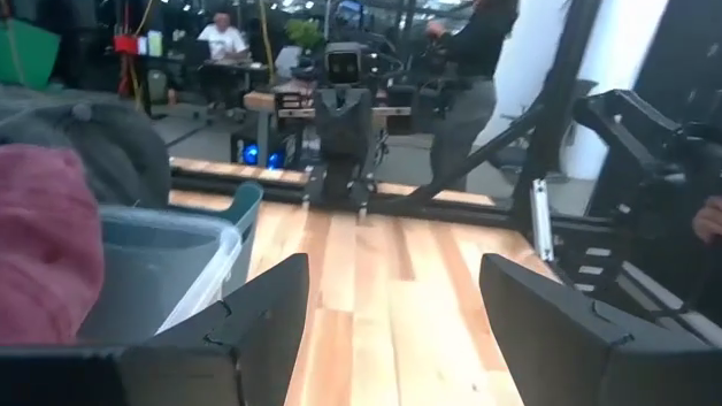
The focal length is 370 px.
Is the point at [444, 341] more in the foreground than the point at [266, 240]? yep
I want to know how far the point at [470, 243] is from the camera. 26.0 inches
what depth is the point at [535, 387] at 3.1 inches
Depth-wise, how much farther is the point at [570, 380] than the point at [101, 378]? 1.3 inches
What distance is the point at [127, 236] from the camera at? 11.5 inches
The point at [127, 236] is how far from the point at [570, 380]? 12.5 inches
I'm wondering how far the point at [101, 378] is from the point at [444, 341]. 16.7 inches
